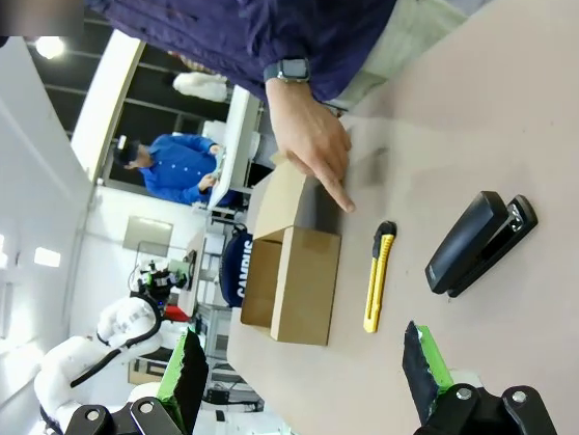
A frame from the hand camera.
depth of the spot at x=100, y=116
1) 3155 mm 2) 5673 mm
2)
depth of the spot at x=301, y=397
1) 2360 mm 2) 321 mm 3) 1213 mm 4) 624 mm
4)
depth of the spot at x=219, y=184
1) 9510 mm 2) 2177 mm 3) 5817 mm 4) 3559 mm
2)
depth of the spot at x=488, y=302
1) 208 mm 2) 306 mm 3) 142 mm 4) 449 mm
2)
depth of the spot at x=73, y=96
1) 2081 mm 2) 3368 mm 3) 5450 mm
3)
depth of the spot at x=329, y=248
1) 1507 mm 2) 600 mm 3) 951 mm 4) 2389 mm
2)
